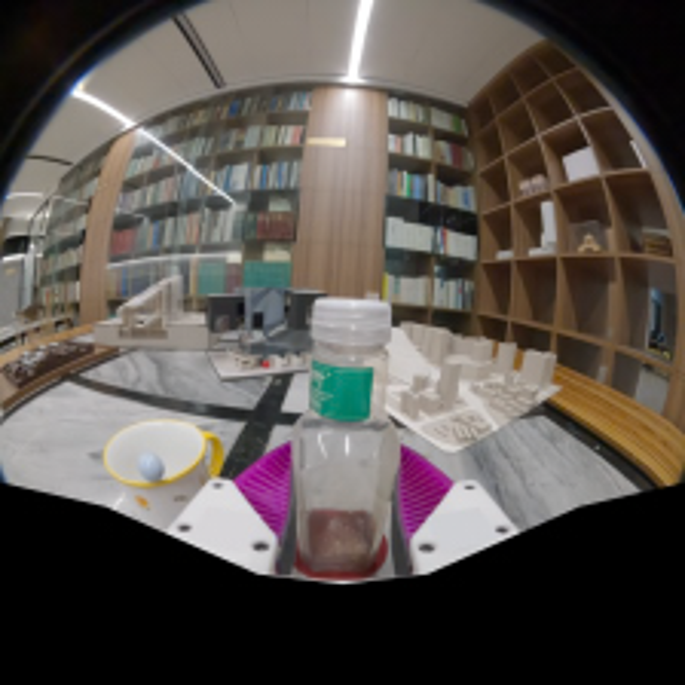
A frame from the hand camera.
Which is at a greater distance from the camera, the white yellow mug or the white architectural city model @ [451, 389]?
white architectural city model

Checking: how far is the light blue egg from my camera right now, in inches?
5

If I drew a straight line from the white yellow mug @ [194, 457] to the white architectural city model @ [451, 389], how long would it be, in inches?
17

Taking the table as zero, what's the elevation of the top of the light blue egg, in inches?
5

